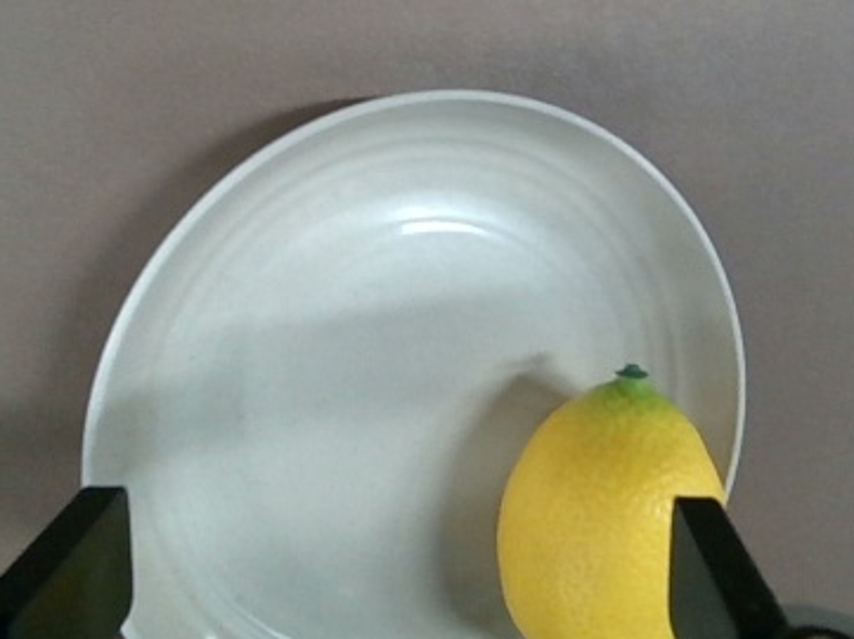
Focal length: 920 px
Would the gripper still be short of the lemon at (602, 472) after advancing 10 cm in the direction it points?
no
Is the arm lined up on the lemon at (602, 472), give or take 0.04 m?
no
